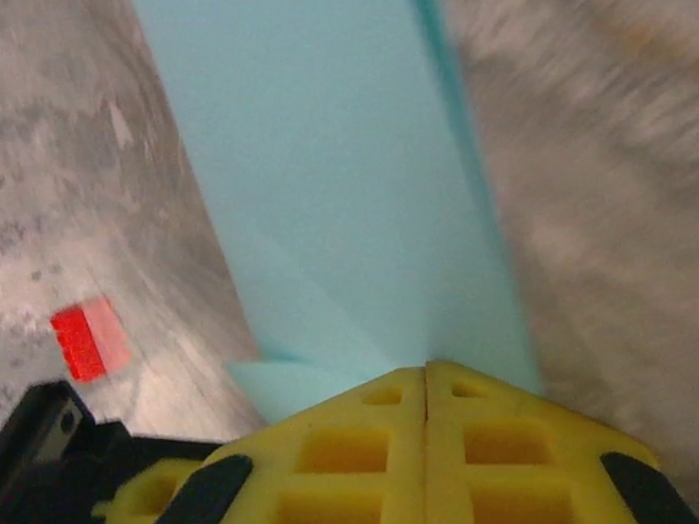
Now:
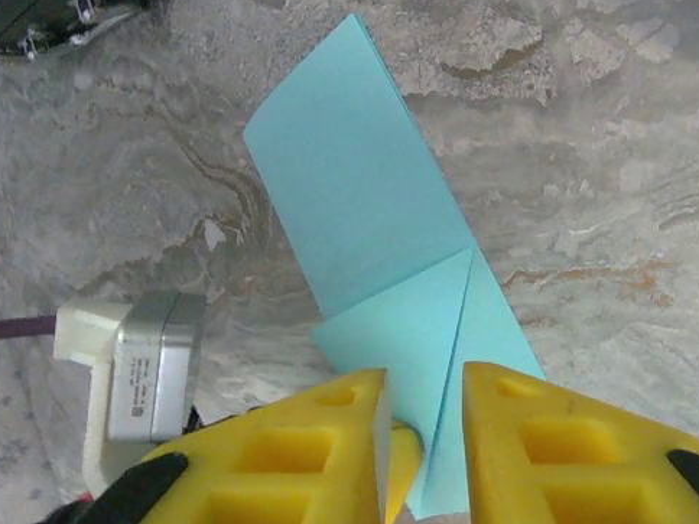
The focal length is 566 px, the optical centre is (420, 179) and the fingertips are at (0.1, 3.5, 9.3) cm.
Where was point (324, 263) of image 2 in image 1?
[253, 263]
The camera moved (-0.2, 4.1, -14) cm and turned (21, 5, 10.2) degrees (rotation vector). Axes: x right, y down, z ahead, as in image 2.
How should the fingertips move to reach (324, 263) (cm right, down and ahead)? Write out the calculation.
In image 1: (253, 263)
Lens distortion: small
Corrected for the turn = (253, 263) rotated by (-21, -5, -10.2) degrees = (209, 545)
Disparity in y = 545 - 263 = 282 px
Pixels from centre = 545 - 179 = 366 px
Depth = (focal length * move down - pixels from centre * move ahead) / disparity = (566 * 4.1 - 366 * (-14)) / 282 = (2320.6 - (-5124)) / 282 = 7444.6 / 282 = 26.4 cm
Right of the camera = (x - centre x) * depth / focal length = (324 - 420) * 26.4 / 566 = -4.5 cm
Down from the camera = (y - centre y) * depth / focal length = (263 - 179) * 26.4 / 566 = 3.9 cm
From the fingertips = (right, down, depth) - fingertips = (-4.5, 3.9, 26.4) - (0.1, 3.5, 9.3) = (-4.6, 0.4, 17.1) cm
Between the fingers? no
